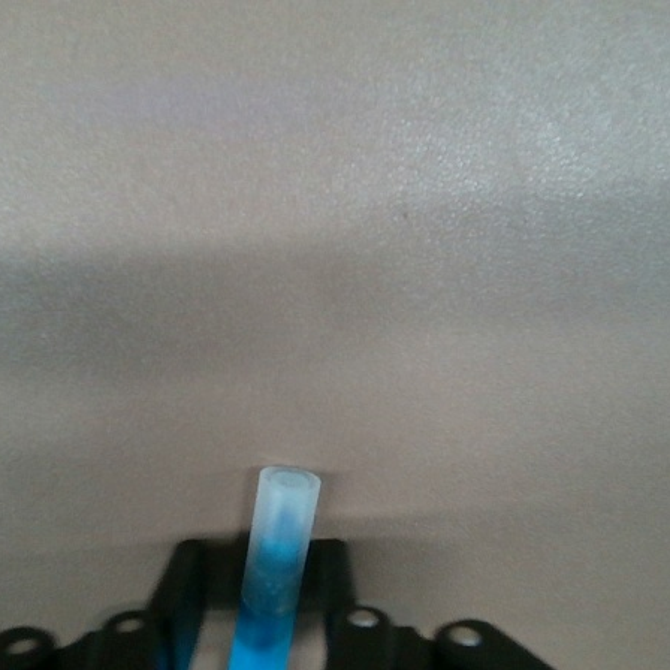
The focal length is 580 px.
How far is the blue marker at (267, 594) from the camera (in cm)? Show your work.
True span ≈ 1.5 cm
Opposite edges: (242, 590), (298, 600)
Span in the image = sqrt((298 - 242)^2 + (600 - 590)^2) = 57 px
Depth = focal length * true span / span in the image = 580 * 1.5 / 57 = 15.3 cm
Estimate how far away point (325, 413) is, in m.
0.148
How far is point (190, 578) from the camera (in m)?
0.142
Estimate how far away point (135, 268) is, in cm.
14.0
